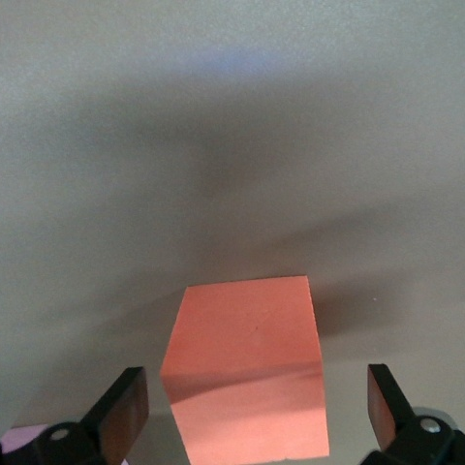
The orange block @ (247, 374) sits 22mm from the gripper's fingertips.
